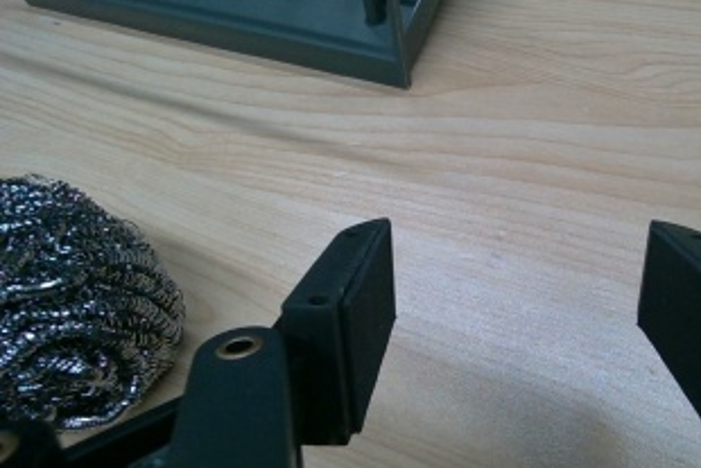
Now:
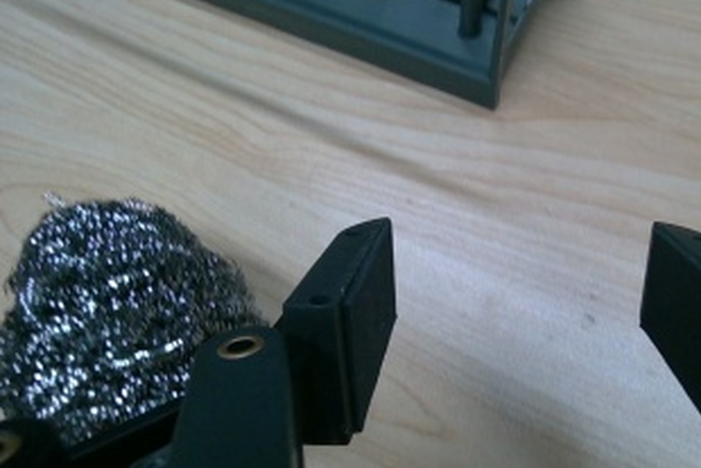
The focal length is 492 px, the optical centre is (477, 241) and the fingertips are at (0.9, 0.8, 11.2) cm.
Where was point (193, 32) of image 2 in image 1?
[130, 57]
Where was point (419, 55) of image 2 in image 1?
[331, 46]
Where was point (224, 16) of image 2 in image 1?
[159, 41]
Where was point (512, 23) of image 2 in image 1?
[409, 5]
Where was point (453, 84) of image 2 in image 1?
[368, 70]
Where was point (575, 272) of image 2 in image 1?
[482, 218]
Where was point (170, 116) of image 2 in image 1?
[105, 128]
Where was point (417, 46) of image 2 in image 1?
[329, 39]
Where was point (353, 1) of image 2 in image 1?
[270, 8]
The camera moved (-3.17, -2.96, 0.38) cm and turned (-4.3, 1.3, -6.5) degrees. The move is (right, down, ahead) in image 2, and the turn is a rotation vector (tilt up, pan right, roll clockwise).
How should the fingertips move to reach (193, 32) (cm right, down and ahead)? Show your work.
Match in image 1: (130, 57)
Lens distortion: small
Corrected for the turn = (130, 57) rotated by (4.3, -1.3, 6.5) degrees = (127, -31)
Parallax in x = 127 - 193 = -66 px
Pixels from centre = 127 - 477 = -350 px
Depth = (focal length * move right - pixels from centre * move ahead) / parallax = (492 * (-3.17) - (-350) * 0.38) / (-66) = (-1559.64 - (-133)) / (-66) = -1426.64 / (-66) = 21.6 cm
Right of the camera: about -12.6 cm
Down from the camera: about -9.3 cm
From the fingertips = (right, down, depth) - fingertips = (-12.6, -9.3, 21.6) - (0.9, 0.8, 11.2) = (-13.5, -10.1, 10.4) cm
Between the fingers? no
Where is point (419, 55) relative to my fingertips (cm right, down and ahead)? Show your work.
Match in image 1: (331, 46)
Lens distortion: small
Corrected for the turn = (331, 46) rotated by (4.3, -1.3, 6.5) degrees = (340, -16)
Parallax in x = 340 - 419 = -79 px
Pixels from centre = 340 - 477 = -137 px
Depth = (focal length * move right - pixels from centre * move ahead) / parallax = (492 * (-3.17) - (-137) * 0.38) / (-79) = (-1559.64 - (-52.06)) / (-79) = -1507.58 / (-79) = 19.1 cm
Right of the camera = (x - centre x) * depth / focal length = (419 - 477) * 19.1 / 492 = -2.3 cm
Down from the camera = (y - centre y) * depth / focal length = (55 - 241) * 19.1 / 492 = -7.2 cm
From the fingertips = (right, down, depth) - fingertips = (-2.3, -7.2, 19.1) - (0.9, 0.8, 11.2) = (-3.2, -8.0, 7.9) cm
Between the fingers? no
